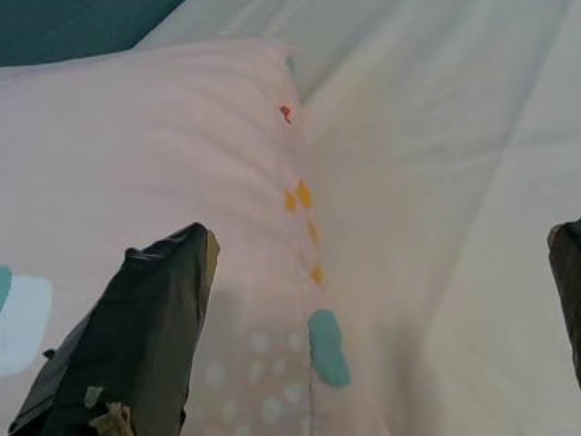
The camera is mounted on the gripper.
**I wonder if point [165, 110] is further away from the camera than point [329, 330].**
Yes

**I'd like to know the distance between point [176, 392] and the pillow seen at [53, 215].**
About 15.6 cm

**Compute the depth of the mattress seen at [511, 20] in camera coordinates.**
About 46.2 cm

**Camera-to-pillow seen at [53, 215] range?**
About 22.5 cm

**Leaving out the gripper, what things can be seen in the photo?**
A pink patterned pillow, a white sheet, and a dark teal surface

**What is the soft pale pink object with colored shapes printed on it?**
A pillow

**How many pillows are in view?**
There is one pillow.

